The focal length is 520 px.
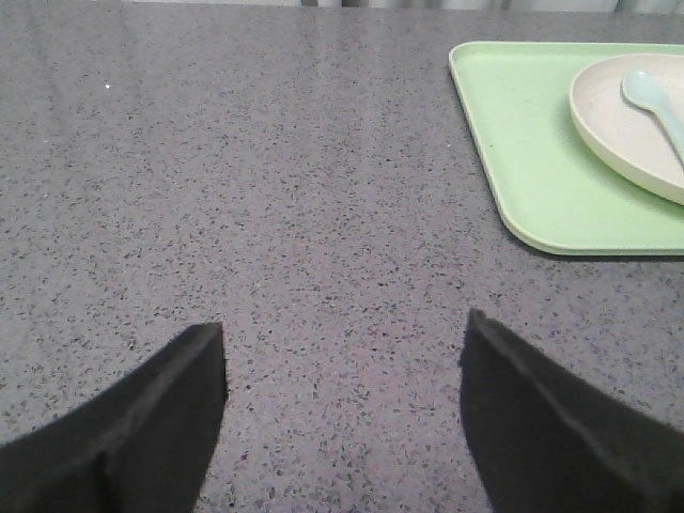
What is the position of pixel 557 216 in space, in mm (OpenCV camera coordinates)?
(140, -11, 344)

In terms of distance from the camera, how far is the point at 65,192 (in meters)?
0.349

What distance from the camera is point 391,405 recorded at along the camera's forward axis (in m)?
0.248

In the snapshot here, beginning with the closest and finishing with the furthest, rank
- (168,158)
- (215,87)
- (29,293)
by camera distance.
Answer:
(29,293) < (168,158) < (215,87)

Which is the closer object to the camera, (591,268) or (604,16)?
(591,268)

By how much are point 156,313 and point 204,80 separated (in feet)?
0.815

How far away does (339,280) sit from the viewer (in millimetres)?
301

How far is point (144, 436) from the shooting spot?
0.077m

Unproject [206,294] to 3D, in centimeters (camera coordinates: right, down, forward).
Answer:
(-7.6, 3.4, 29.2)

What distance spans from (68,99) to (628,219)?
16.88 inches

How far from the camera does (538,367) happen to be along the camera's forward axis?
0.298ft

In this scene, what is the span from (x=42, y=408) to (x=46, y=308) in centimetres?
6.1

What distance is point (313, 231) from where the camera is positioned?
0.329 m

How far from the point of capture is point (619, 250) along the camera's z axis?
12.28 inches

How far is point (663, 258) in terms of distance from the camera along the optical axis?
323 mm

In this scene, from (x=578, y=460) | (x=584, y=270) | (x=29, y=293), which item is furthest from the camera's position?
(x=584, y=270)

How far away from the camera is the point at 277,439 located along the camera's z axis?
0.236 meters

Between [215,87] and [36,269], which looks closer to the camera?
[36,269]

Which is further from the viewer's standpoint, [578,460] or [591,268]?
[591,268]

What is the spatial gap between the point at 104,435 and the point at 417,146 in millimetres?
350

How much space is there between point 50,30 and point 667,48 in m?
0.597

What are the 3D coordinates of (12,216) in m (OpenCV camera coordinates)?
(-0.208, -0.010, 0.333)

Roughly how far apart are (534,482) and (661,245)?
11.05 inches
